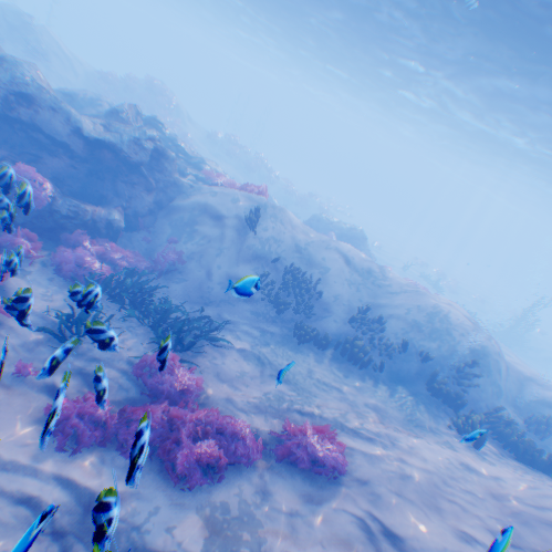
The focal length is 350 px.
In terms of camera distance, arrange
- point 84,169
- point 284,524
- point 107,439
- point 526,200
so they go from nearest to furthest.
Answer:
point 284,524, point 107,439, point 84,169, point 526,200

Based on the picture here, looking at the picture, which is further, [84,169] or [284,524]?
[84,169]

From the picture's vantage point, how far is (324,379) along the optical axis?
10361 mm

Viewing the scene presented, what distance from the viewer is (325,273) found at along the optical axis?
14329 millimetres

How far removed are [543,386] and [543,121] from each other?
1614 cm

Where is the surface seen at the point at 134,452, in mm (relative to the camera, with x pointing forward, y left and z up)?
(2380, 1010, -1265)

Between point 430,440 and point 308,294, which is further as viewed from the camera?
point 308,294

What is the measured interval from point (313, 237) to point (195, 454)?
36.5ft

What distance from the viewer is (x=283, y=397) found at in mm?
9040

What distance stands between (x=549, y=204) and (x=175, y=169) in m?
52.9

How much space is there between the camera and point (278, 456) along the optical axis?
693 cm

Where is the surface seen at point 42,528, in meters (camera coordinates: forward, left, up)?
(1.70, 1.23, -1.33)

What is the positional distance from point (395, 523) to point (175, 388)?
5.06 meters

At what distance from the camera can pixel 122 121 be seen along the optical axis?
1416cm

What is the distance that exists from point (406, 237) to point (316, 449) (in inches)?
2282

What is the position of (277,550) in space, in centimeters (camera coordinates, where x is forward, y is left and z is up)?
(541, -1, -447)

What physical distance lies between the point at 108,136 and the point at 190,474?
423 inches

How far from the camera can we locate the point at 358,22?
22.0 m

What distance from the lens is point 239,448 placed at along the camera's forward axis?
656 cm

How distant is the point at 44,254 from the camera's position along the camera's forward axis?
31.8 ft

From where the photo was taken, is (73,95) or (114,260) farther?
(73,95)

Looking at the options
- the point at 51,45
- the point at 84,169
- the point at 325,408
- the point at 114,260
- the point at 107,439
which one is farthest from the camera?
the point at 51,45

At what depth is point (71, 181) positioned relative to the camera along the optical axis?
11725 millimetres
